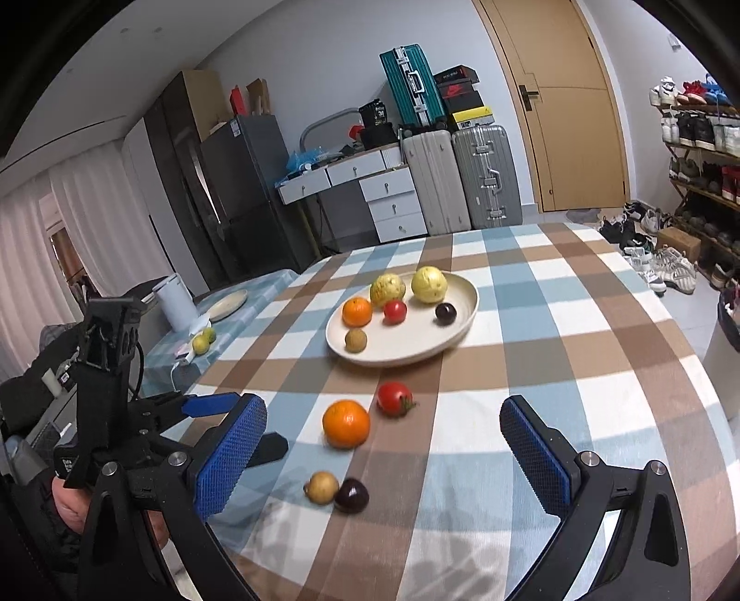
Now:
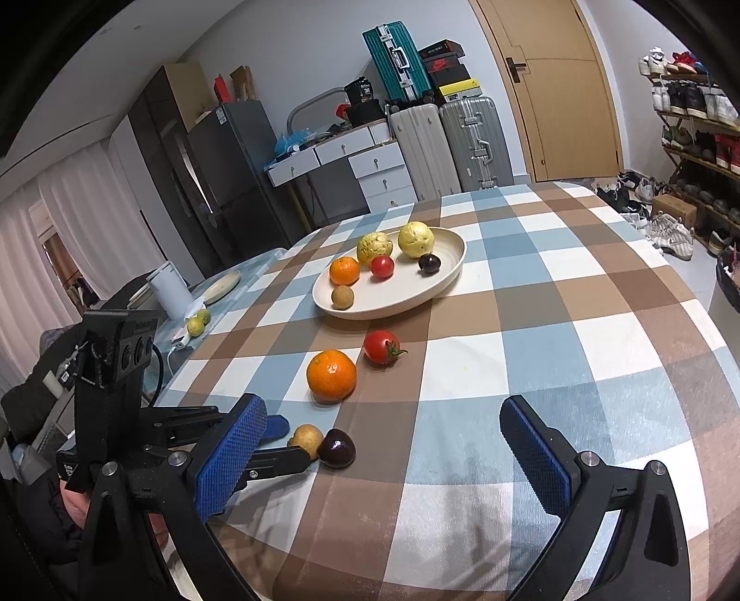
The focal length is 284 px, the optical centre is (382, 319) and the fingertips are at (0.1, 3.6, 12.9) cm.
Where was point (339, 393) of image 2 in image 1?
[353, 441]
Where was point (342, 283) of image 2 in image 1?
[355, 324]
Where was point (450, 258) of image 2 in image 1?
[462, 307]
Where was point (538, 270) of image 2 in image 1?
[546, 323]
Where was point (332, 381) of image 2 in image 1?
[347, 431]
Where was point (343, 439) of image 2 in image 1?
[358, 487]
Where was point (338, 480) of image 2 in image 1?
[352, 522]
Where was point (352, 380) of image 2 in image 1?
[366, 430]
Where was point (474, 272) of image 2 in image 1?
[484, 322]
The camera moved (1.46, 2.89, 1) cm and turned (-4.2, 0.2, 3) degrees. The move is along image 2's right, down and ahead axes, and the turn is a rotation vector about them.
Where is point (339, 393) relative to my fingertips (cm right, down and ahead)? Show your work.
Match in image 1: (353, 441)
Lens distortion: too large to triangulate
Depth ~ 21.9 cm
Right of the camera ~ -3.4 cm
Down from the camera ~ 5.9 cm
Offset = (right, down, depth) - fingertips = (-3.4, 5.9, 21.9) - (0.1, 3.6, 12.9) = (-3.5, 2.3, 9.0) cm
Would closing now pinch that exact spot? no
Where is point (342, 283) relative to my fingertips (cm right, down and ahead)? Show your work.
Match in image 1: (355, 324)
Lens distortion: small
With the camera's turn undone = (355, 324) rotated by (4.2, -0.2, -3) degrees = (354, 305)
Parallax in y = 305 - 283 = 22 px
Pixels from centre = 305 - 319 = -14 px
Depth = (focal length * move down - pixels from centre * move ahead) / parallax = (284 * 2.89 - (-14) * 1) / 22 = (820.76 - (-14)) / 22 = 834.76 / 22 = 37.9 cm
Right of the camera = (x - centre x) * depth / focal length = (342 - 382) * 37.9 / 284 = -5.3 cm
Down from the camera = (y - centre y) * depth / focal length = (283 - 319) * 37.9 / 284 = -4.8 cm
Offset = (right, down, depth) - fingertips = (-5.3, -4.8, 37.9) - (0.1, 3.6, 12.9) = (-5.4, -8.4, 25.0) cm
Would closing now pinch that exact spot? no
